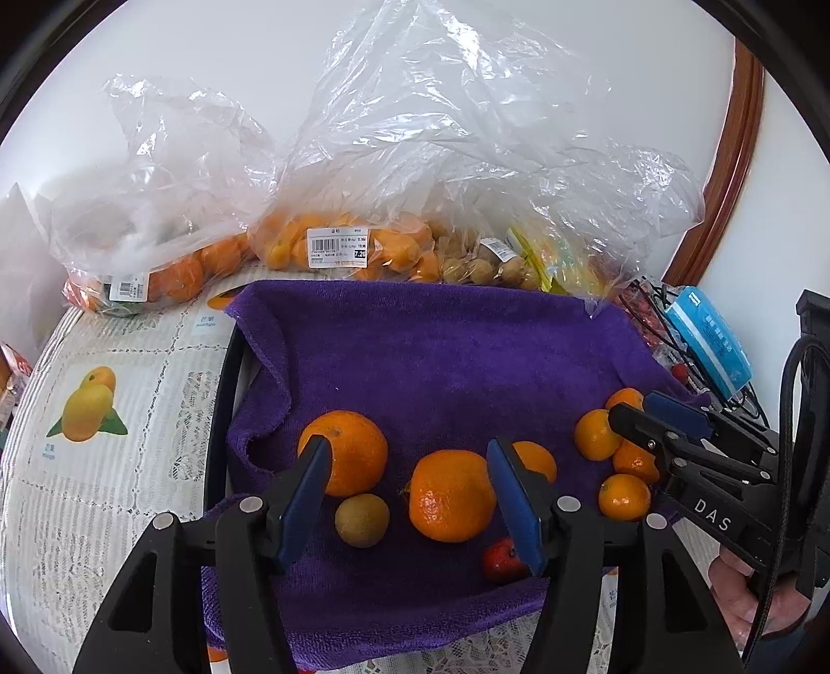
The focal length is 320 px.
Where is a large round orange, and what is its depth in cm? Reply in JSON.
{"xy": [358, 443], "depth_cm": 13.6}
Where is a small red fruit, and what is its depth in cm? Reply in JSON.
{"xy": [502, 567], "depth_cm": 11.8}
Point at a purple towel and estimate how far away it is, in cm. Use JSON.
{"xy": [445, 366], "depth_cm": 22.1}
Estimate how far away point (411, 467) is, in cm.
16.5
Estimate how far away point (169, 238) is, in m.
0.149
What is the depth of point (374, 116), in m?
0.111
